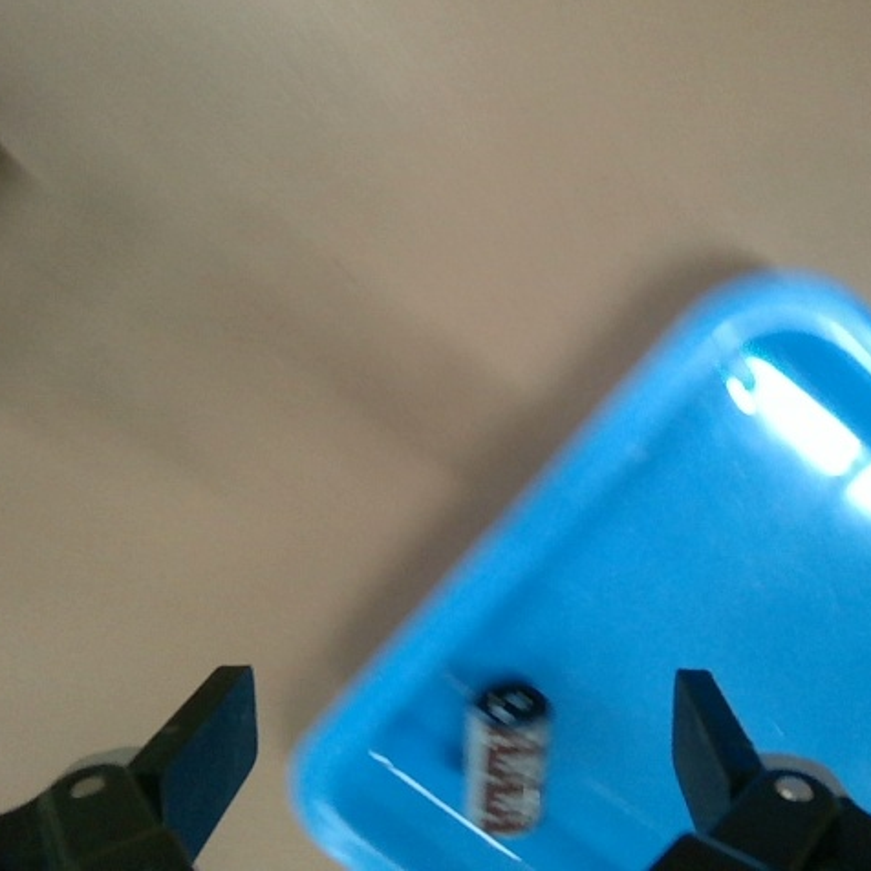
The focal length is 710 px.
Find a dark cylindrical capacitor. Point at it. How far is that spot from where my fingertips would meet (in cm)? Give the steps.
Where the fingertips would meet: pixel (464, 707), depth ≈ 16.4 cm
Dark cylindrical capacitor: pixel (509, 723), depth ≈ 24.5 cm
Ahead = object depth - fingertip depth = 24.5 - 16.4 = 8.1 cm
Right of the fingertips ≈ 1.1 cm
Down from the fingertips ≈ 3.6 cm
Distance = √(ahead² + right² + down²) = √(8.1² + 1.1² + 3.6²) = 8.9 cm
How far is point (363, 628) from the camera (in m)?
0.266
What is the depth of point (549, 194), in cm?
22.6
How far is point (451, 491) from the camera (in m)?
0.252
